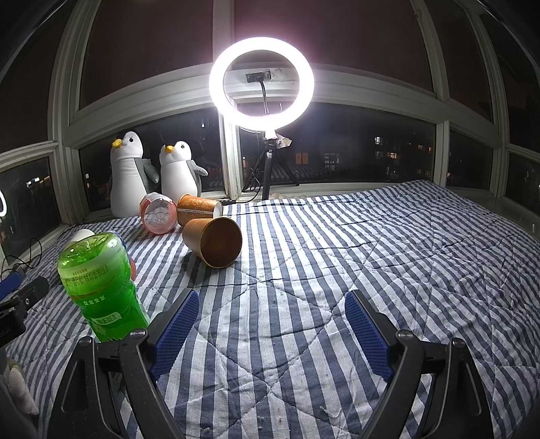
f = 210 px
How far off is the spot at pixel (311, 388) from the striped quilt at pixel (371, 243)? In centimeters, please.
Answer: approx 25.9 cm
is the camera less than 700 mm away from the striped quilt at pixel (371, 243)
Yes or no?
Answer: yes
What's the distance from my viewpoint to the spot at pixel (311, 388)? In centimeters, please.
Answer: The camera is 12.8 cm from the spot at pixel (311, 388).
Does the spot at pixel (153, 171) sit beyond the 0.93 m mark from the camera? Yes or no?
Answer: no
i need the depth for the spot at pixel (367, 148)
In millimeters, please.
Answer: Roughly 653 mm from the viewpoint.
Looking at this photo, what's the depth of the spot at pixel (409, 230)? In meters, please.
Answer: Roughly 0.344 m from the viewpoint.
